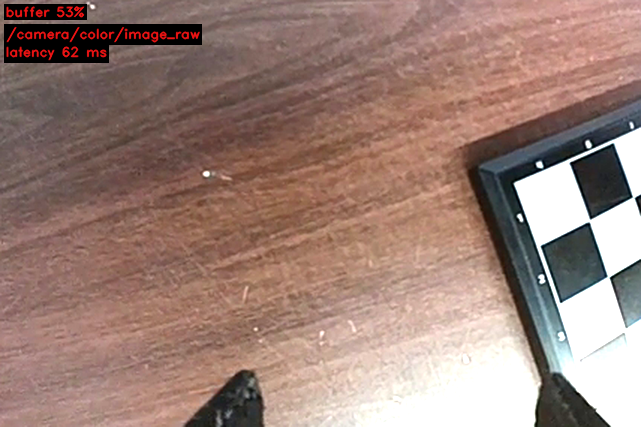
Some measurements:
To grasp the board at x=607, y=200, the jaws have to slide right.
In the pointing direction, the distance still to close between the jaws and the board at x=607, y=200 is 15 cm.
